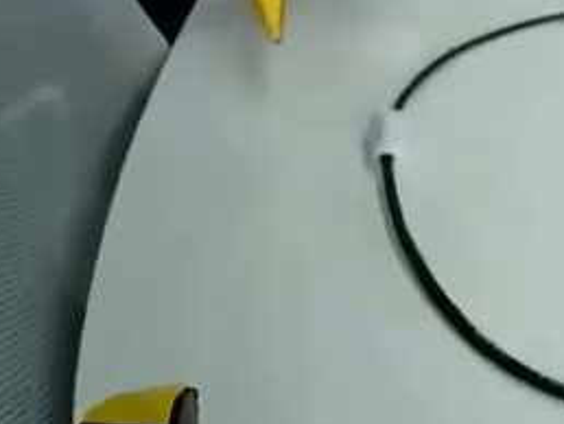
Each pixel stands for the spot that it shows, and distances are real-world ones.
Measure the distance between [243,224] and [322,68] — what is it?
0.150m

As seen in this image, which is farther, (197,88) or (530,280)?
(197,88)

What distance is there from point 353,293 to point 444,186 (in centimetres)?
8.0

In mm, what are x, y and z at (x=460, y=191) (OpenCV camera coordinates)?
(92, -10, 227)

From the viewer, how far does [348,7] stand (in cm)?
40.0

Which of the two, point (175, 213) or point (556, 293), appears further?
point (175, 213)

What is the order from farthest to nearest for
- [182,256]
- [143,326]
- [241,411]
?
1. [182,256]
2. [143,326]
3. [241,411]

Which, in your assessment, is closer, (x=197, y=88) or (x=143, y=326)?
(x=143, y=326)

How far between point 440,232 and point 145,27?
32.5 centimetres

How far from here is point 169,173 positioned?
280 mm

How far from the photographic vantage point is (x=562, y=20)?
0.336m

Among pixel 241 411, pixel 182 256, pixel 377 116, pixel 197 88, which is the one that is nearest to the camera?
pixel 241 411

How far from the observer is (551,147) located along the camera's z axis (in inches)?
9.23

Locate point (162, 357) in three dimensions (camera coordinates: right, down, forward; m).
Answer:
(-0.057, 0.064, 0.199)

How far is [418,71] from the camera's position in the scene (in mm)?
308

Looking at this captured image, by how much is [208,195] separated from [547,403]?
199mm

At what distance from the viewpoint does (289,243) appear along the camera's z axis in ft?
0.745

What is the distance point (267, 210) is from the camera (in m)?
0.244

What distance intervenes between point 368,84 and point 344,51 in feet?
0.172

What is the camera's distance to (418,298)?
192 mm

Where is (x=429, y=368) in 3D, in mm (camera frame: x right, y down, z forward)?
(55, 63, 170)

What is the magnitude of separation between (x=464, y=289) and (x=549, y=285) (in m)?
0.040

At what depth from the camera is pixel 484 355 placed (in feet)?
0.548
